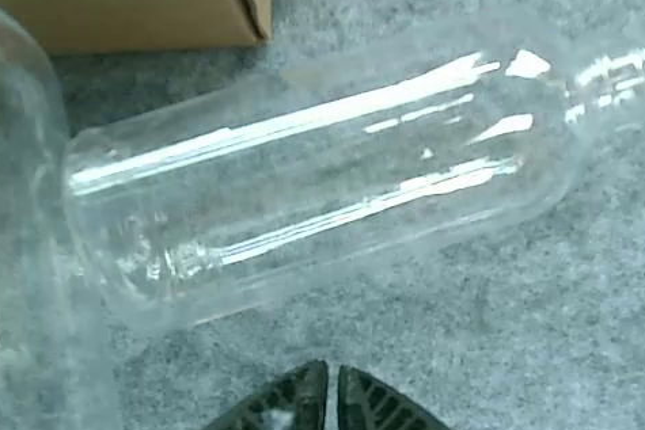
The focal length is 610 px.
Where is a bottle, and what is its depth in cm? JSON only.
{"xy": [215, 204], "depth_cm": 14.3}
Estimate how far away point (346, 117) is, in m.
0.144
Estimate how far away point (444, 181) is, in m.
0.141
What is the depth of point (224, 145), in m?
0.144
